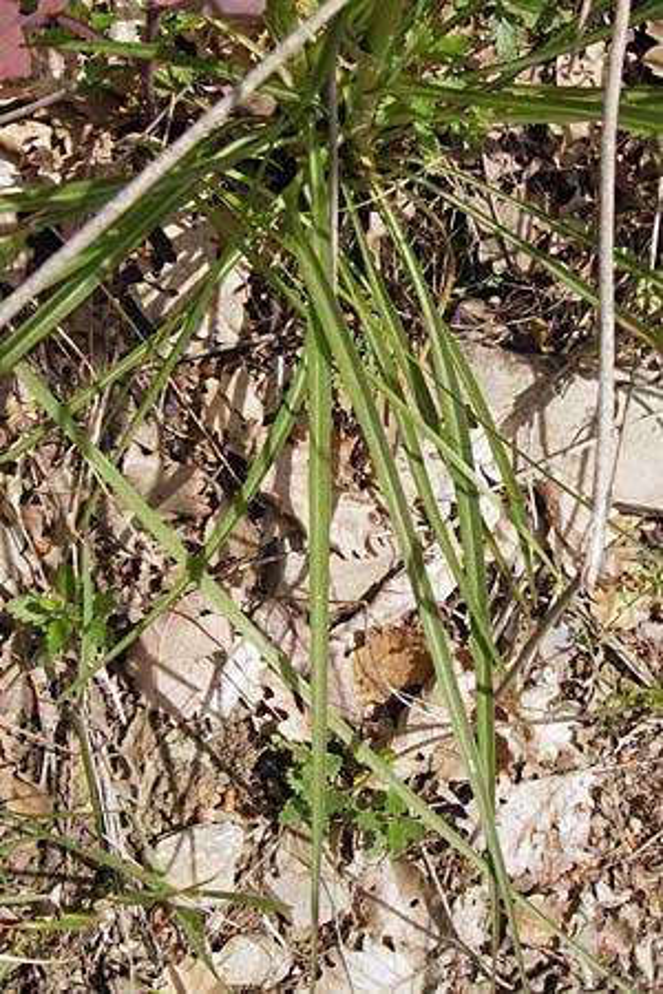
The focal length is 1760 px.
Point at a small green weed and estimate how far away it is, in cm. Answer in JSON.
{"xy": [348, 805], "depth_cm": 88.5}
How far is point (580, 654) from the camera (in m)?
0.930
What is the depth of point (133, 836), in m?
0.873
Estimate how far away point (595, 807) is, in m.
0.931
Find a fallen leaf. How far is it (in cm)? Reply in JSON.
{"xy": [193, 661], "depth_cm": 87.6}
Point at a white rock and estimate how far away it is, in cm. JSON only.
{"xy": [202, 860], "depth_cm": 87.7}
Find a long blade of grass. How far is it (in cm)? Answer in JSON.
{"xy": [407, 557], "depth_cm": 70.9}
